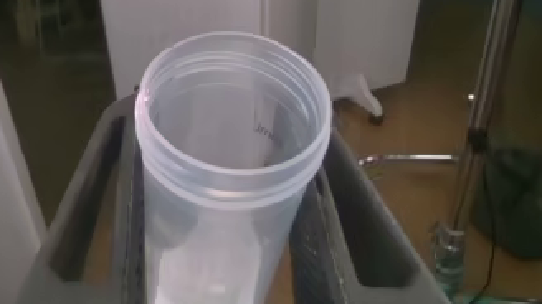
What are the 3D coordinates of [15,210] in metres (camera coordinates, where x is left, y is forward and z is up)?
(0.470, 0.929, -0.110)

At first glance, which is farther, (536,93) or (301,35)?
(536,93)

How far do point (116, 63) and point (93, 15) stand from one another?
1755mm

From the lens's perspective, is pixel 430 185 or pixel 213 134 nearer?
pixel 213 134

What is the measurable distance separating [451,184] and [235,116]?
1617 millimetres

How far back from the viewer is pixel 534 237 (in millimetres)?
1402

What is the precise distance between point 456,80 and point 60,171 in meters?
1.511

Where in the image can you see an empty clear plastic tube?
(233, 151)

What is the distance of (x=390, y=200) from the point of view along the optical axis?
1.587m

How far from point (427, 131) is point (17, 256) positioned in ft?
4.491

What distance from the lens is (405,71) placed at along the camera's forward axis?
82.69 inches

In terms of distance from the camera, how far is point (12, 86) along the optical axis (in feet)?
7.417

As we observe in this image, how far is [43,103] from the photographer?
2.149 metres

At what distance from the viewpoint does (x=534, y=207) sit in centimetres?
136.8

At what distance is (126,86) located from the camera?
4.308ft

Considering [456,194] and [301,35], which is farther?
[301,35]

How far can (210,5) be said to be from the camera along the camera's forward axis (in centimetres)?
128.6

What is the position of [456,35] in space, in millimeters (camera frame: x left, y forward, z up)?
(-784, 2486, 504)
